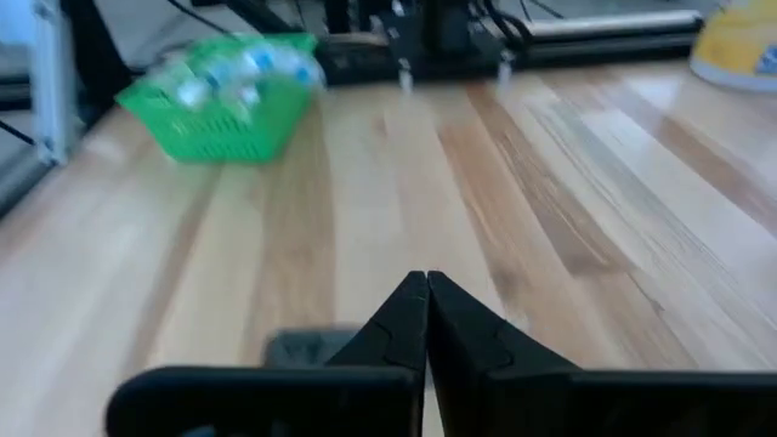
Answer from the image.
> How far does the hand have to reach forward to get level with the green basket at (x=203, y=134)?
20.5 cm in the pointing direction.
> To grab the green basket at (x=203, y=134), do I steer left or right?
left
